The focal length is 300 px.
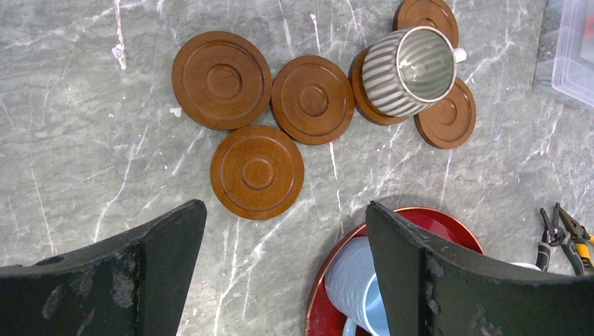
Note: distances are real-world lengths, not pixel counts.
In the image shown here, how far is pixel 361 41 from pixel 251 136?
0.202 m

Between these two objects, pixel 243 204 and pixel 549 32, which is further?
pixel 549 32

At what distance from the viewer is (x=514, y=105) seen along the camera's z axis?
50.1 centimetres

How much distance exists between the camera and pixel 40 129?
0.947 ft

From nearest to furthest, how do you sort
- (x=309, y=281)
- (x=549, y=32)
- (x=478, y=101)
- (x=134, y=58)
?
(x=134, y=58) < (x=309, y=281) < (x=478, y=101) < (x=549, y=32)

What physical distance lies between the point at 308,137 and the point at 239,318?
22.8 cm

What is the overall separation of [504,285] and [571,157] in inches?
27.05

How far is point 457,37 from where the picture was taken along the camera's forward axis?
44.5cm

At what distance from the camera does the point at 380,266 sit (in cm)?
12.4

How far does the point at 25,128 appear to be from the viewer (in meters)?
0.285

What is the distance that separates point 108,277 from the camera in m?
0.074

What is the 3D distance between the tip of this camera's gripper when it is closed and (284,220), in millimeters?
224

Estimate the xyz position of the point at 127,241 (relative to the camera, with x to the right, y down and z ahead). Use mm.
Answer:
(-51, 22, 91)

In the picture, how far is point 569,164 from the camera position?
1.795 ft

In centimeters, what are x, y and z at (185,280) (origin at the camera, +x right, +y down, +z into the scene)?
(-4.6, 4.6, 12.5)

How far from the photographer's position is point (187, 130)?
1.091 ft

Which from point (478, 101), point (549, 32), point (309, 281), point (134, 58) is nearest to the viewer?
point (134, 58)

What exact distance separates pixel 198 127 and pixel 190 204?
222 mm

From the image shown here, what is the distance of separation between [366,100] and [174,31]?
0.786 ft

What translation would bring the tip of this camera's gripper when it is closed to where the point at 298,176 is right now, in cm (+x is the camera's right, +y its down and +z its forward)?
(0.9, -0.9, 21.5)

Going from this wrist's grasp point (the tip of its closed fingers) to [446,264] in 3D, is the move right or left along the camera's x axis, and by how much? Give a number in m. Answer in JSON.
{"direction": "right", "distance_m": 0.043}

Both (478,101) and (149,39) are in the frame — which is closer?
(149,39)

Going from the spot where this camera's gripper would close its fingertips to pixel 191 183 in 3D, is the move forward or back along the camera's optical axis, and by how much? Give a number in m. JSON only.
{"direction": "forward", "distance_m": 0.185}

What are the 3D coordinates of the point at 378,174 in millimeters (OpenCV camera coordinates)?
(112, 6, 413)

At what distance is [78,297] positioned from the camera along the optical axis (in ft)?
0.209

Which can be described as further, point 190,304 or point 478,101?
point 478,101

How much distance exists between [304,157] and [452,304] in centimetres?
31.5
